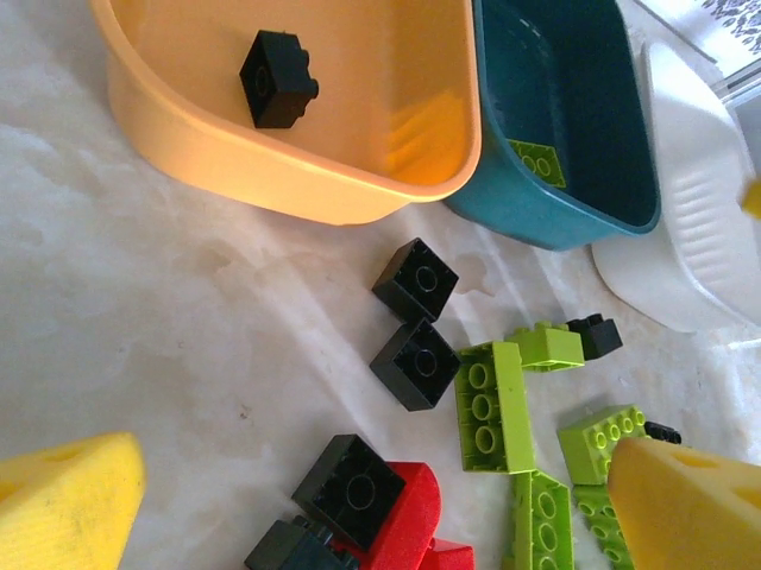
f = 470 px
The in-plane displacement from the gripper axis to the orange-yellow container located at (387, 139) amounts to 0.6cm right and 3.1cm up.
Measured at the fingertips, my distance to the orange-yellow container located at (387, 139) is 21.5cm.
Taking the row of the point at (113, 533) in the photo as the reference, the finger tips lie above it.
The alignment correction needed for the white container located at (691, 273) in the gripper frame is 20.7cm right and 5.2cm down.
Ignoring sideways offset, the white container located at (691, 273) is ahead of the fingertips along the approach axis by 21.0cm.
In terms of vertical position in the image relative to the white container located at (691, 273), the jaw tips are further down.
